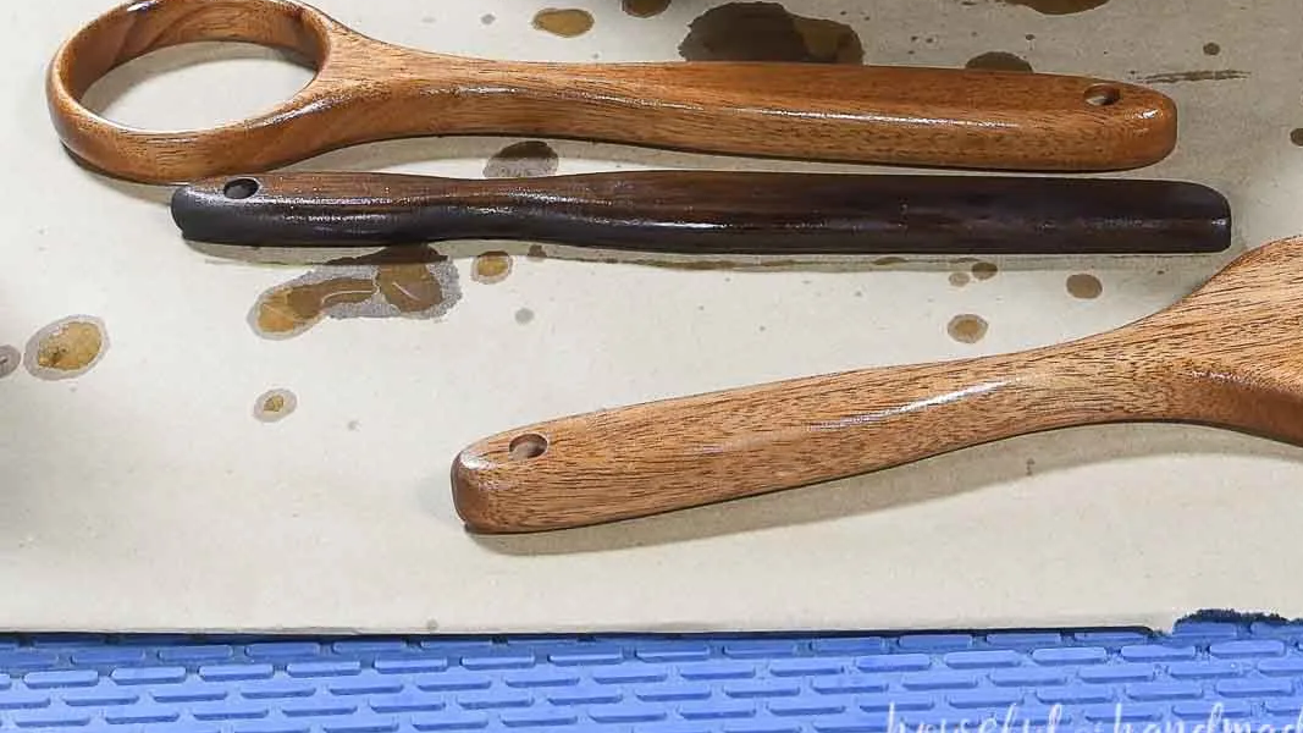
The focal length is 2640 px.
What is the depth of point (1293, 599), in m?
0.64
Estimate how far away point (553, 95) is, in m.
0.74
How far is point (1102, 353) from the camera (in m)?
0.67
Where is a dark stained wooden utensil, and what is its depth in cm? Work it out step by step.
Location: (591, 103)
Opposite edges: (54, 76), (1171, 128)
Span in pixels = √((1171 − 54)² + (128 − 76)²) = 1118 px
Real span ≈ 31.3 cm
Depth = focal length × real span / span in pixels = 2640 × 31.3 / 1118 = 73.9 cm
